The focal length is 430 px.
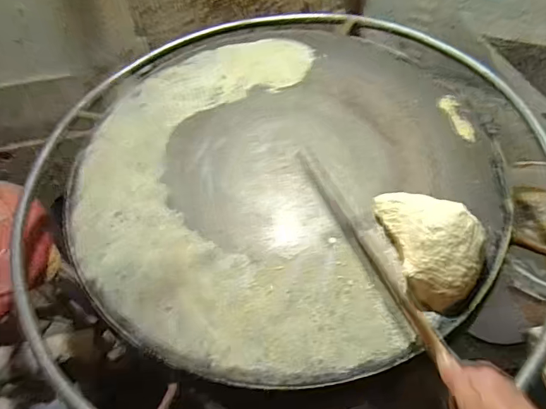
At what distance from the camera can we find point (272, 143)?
2.195ft

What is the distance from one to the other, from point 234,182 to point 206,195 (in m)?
0.045

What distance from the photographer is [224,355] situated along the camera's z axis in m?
0.493

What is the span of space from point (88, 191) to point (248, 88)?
311 mm

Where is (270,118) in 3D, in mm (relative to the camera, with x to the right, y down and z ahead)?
(-5, -140, 700)

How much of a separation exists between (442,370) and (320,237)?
21.9cm

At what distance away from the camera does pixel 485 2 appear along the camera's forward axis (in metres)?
0.879

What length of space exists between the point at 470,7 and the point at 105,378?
1150 millimetres

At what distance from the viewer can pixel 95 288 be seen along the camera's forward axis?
0.554m

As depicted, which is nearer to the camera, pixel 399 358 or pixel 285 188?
pixel 399 358

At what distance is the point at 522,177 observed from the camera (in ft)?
3.289

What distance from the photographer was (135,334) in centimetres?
51.0

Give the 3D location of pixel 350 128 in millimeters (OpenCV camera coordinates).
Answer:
(122, -120, 681)

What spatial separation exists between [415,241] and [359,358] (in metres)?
0.150

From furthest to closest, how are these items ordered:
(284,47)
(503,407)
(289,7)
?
(289,7) → (284,47) → (503,407)

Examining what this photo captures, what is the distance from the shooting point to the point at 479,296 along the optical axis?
52.1 cm

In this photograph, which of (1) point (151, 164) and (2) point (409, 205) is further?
(1) point (151, 164)

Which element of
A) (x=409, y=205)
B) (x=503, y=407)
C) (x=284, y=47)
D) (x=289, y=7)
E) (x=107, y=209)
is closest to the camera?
(x=503, y=407)

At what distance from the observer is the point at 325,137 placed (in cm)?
67.3

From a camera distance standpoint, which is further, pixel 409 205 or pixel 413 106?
pixel 413 106

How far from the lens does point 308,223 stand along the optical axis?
1.919 feet

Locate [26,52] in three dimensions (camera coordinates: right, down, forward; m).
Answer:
(-0.581, -0.361, 1.017)

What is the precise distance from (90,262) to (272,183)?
0.886 ft
